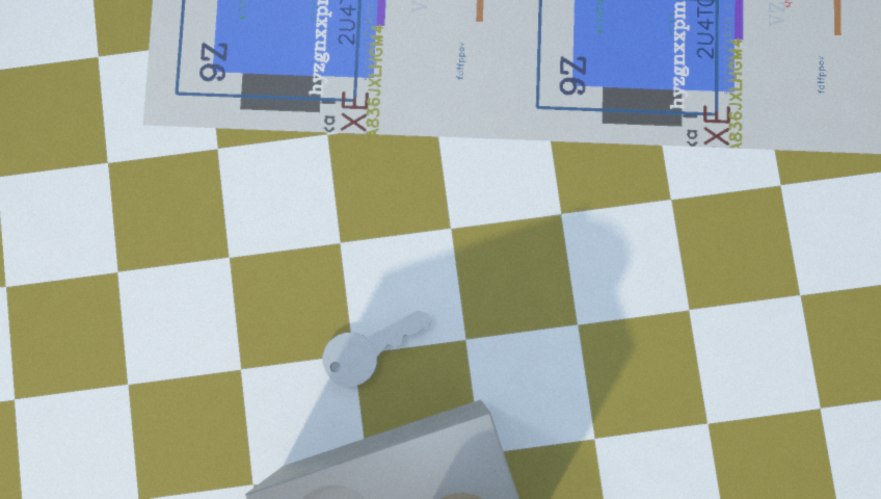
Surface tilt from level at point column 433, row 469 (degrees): 0°
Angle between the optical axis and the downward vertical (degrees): 6°
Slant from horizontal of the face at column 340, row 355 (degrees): 0°
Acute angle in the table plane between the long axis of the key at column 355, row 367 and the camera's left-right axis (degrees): 37°
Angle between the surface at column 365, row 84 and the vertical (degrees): 90°
